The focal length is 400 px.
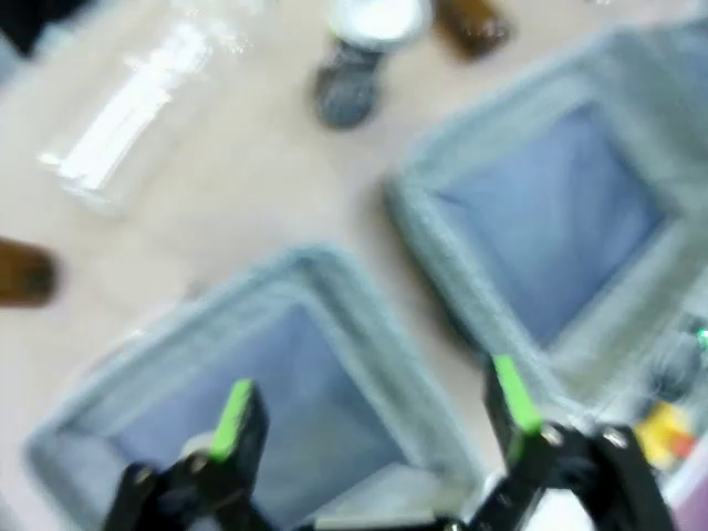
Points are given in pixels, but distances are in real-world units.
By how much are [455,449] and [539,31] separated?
42.0 centimetres

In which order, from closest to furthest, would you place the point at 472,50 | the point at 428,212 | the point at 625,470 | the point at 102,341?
the point at 625,470 → the point at 428,212 → the point at 102,341 → the point at 472,50

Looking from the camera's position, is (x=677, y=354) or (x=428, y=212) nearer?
(x=428, y=212)

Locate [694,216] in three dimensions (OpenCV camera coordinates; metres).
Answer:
(0.353, -0.057, 0.307)

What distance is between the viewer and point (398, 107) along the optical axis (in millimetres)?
324

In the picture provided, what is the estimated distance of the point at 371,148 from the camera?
1.046ft

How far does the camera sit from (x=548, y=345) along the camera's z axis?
0.32 metres

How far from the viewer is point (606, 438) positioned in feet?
0.27

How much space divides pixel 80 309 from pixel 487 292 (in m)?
0.31

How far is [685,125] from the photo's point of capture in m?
0.27

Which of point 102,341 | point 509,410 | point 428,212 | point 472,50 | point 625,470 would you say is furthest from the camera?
point 472,50

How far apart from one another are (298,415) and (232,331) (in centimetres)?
8.2

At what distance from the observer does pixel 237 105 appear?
30.8cm

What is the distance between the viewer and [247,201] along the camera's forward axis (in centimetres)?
30.4

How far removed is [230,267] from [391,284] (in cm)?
12.6

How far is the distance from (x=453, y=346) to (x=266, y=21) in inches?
13.24

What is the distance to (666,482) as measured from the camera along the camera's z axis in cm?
47.5

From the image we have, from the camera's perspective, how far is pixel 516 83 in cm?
23.5

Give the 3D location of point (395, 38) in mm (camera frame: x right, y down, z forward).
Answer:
(22, -128, 194)

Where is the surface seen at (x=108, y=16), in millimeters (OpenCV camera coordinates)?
(-255, -265, 298)

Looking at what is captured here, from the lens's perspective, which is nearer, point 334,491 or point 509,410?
point 509,410

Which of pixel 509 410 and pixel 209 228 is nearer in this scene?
pixel 509 410

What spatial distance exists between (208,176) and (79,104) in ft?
0.54
